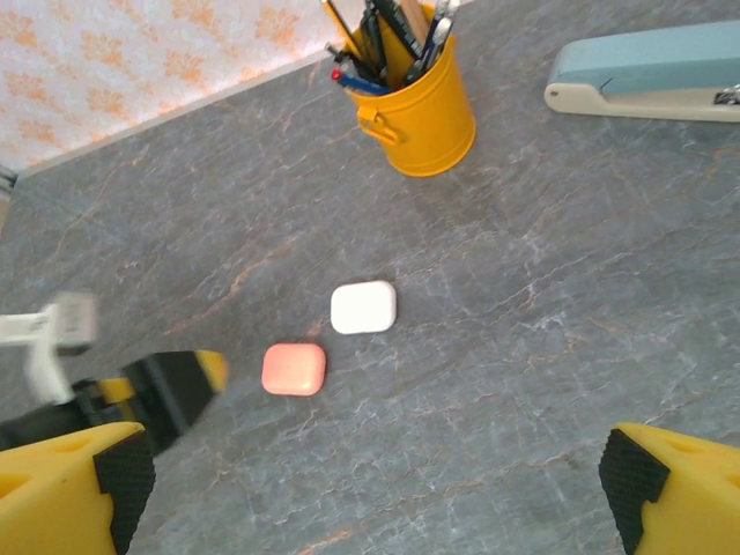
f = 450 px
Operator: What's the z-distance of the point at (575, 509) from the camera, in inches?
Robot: around 11.7 in
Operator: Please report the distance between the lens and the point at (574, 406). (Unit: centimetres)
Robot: around 32.0 cm
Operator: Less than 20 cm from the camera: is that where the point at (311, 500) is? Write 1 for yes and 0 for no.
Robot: 0
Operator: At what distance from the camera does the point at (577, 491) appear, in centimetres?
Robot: around 30.1 cm
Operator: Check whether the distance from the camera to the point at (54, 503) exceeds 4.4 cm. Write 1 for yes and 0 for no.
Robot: 1
